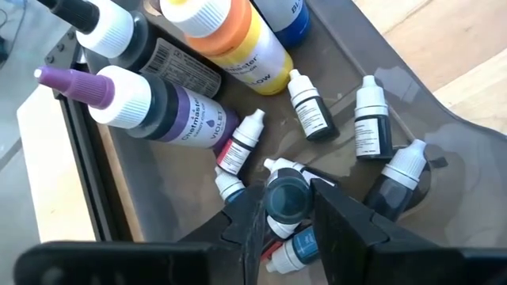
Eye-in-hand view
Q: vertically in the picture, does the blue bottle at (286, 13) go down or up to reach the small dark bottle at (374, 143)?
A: down
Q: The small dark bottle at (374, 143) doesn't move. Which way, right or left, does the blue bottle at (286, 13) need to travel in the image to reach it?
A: right
